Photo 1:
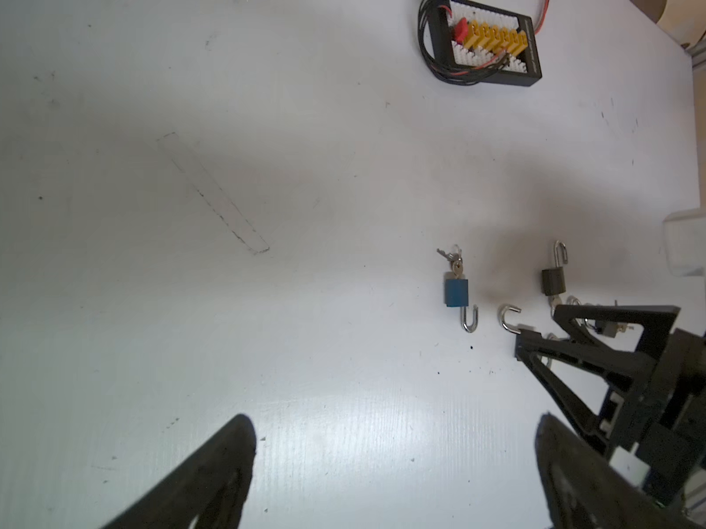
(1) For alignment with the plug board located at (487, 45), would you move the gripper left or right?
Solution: right
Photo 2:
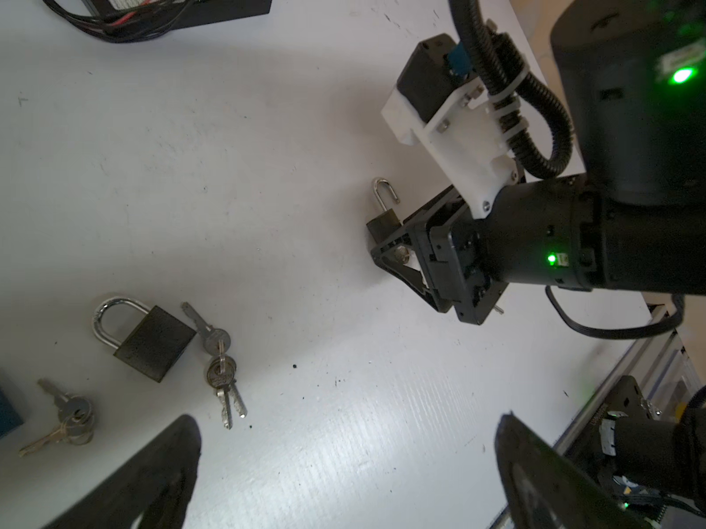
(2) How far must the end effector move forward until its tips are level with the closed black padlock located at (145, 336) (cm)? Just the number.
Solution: 7.3
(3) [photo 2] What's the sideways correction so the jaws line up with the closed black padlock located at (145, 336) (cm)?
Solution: left by 11.4
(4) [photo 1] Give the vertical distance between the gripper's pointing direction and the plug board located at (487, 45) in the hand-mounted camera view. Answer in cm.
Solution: up by 14.0
